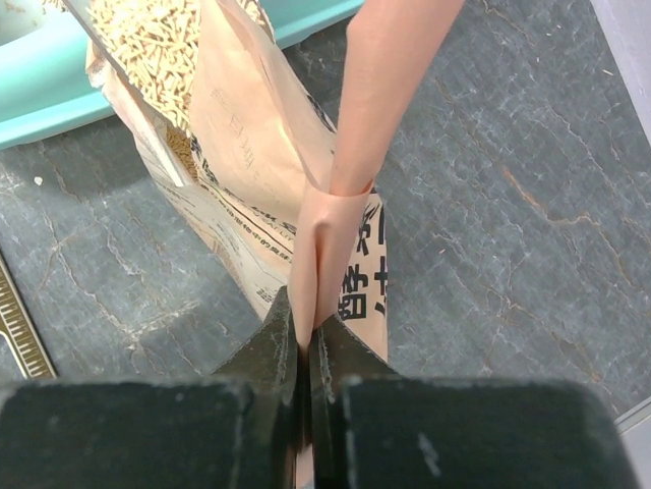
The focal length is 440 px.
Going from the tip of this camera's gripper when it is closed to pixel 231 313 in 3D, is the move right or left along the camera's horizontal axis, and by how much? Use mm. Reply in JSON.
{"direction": "left", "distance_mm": 76}

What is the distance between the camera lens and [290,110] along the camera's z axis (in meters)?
0.108

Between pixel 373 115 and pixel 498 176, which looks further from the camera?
pixel 498 176

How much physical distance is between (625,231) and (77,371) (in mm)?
547

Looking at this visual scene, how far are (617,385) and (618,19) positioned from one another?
1.238 feet

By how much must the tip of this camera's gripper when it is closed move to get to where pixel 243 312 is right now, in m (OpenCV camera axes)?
(-0.066, 0.042, 0.239)

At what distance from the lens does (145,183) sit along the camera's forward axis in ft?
1.214

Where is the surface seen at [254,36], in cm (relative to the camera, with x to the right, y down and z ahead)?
(-1.8, -5.2, 10.9)

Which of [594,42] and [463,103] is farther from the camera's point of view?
[594,42]

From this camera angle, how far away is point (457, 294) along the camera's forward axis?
1.409 feet

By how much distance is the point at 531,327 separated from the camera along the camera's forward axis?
44.6 cm

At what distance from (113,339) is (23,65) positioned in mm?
221

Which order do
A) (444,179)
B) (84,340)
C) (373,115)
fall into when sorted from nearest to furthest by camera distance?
(373,115) → (84,340) → (444,179)

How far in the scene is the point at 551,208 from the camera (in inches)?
17.69

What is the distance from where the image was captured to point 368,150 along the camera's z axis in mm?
74

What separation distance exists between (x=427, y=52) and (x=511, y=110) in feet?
1.383

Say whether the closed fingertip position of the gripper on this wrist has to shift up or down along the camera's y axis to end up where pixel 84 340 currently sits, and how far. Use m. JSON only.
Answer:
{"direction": "down", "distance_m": 0.063}

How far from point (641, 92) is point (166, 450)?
580 mm

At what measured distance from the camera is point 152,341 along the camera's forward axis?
0.373 meters

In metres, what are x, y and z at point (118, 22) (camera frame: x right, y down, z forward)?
(-0.083, -0.089, 0.172)

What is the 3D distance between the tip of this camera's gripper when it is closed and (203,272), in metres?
0.252

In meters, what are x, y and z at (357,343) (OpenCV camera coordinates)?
(0.007, 0.022, 0.096)

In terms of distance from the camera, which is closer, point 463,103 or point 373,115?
point 373,115

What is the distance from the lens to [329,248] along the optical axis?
0.088 meters

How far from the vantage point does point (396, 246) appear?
416mm

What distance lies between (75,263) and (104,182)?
7.2cm

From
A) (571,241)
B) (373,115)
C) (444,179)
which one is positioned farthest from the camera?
(571,241)
